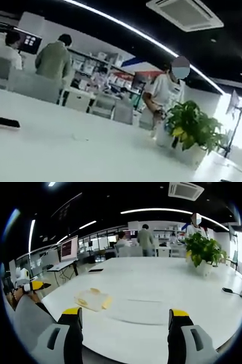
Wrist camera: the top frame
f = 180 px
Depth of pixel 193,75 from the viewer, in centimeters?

Estimated at 562.9 centimeters.

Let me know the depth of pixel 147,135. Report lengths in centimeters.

Maybe 127.9 centimeters.

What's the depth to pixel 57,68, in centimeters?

I'd estimate 278.3 centimeters.

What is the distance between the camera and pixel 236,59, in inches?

About 148.0 inches from the camera.

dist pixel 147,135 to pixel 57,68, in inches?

Roughly 82.1 inches.

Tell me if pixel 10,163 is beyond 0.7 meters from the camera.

No

